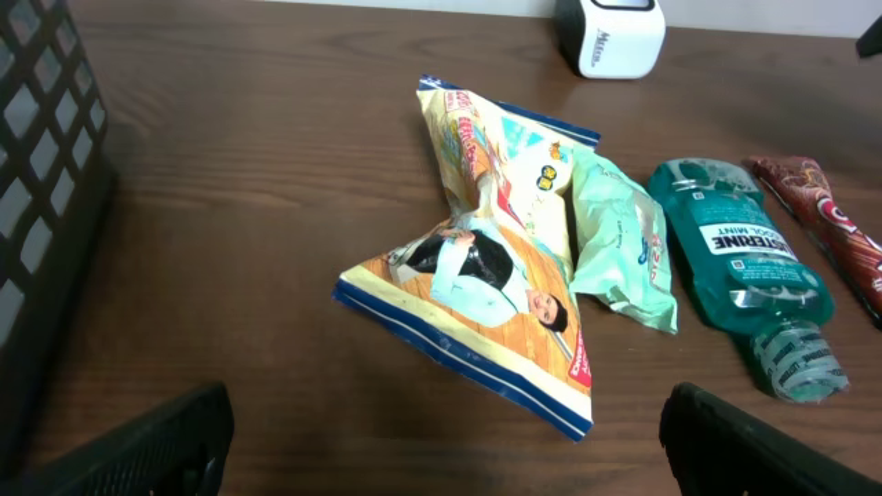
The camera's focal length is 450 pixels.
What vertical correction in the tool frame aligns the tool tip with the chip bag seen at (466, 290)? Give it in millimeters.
30 millimeters down
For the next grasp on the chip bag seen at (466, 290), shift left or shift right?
Right
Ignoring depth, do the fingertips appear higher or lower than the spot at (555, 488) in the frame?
Higher
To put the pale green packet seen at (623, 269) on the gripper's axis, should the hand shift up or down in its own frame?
Down
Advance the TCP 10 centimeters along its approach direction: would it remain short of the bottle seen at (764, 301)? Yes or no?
Yes
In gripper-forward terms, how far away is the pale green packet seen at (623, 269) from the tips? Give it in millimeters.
142 millimeters
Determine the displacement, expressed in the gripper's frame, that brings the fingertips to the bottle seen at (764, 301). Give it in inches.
7.0 inches to the right, 2.4 inches down and 5.4 inches forward
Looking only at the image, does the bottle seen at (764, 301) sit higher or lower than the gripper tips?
Higher
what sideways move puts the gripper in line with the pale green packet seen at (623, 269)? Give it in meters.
0.097 meters to the right
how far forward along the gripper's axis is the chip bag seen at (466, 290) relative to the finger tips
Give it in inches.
3.8 inches
